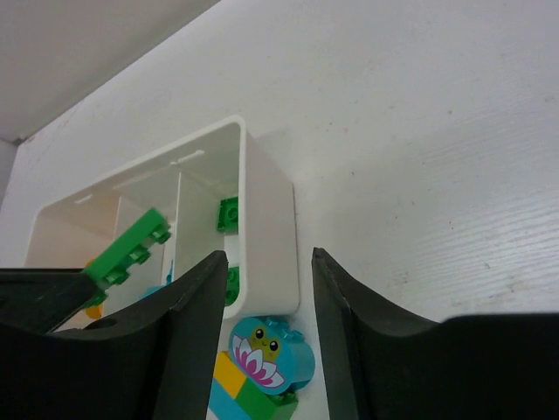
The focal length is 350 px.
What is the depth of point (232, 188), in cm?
33.4
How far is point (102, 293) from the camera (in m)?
0.176
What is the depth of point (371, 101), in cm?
30.6
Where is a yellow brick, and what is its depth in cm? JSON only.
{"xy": [230, 376], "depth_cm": 25.6}
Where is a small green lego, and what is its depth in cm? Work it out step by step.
Location: (127, 251)
Opposite edges: (96, 282), (164, 218)
Size in pixels = √((164 - 96)² + (282 - 218)²) = 93 px
Real size ≈ 4.6 cm
Distance = focal length × real size / size in pixels = 350 × 4.6 / 93 = 17.3 cm
